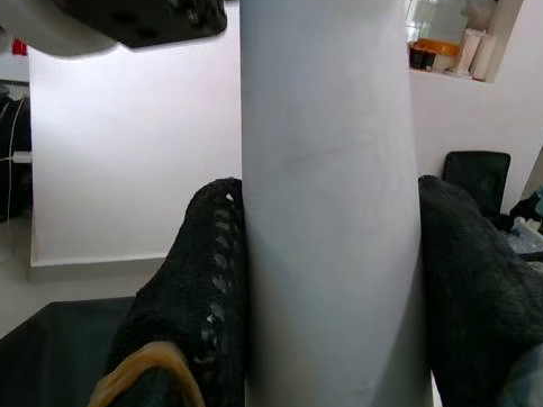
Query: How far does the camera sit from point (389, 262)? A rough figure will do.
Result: 7 cm.
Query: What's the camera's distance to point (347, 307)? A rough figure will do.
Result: 7 cm.
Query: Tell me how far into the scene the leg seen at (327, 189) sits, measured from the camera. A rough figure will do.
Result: 7 cm.
